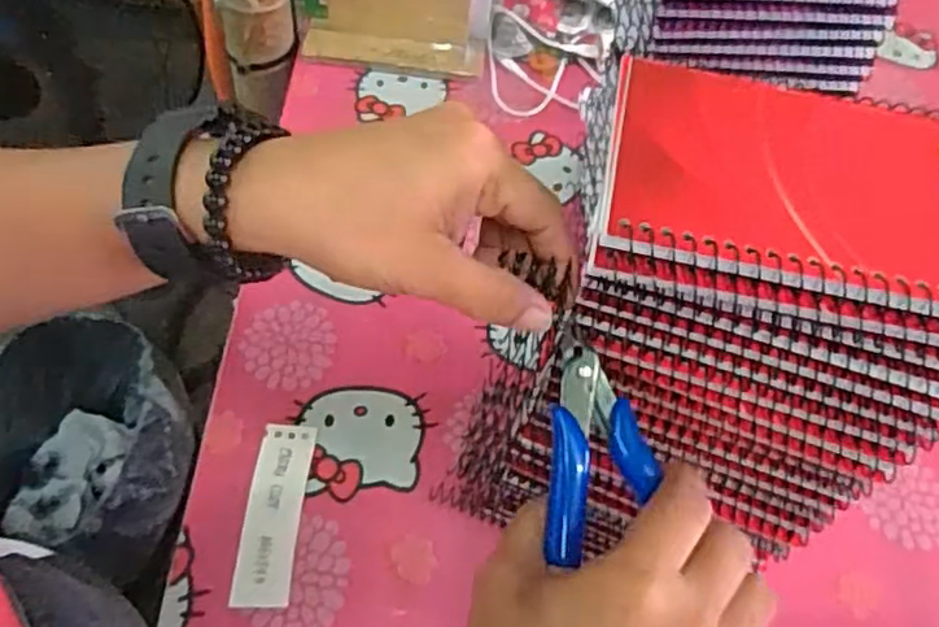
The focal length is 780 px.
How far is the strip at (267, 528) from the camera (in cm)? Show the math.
Endpoints: (286, 424), (255, 609)
Real span ≈ 11.1 cm
Apparent span = √((286 − 255)² + (609 − 424)²) = 188 px
Distance from the camera = focal length × real span / apparent span = 780 × 11.1 / 188 = 46.1 cm
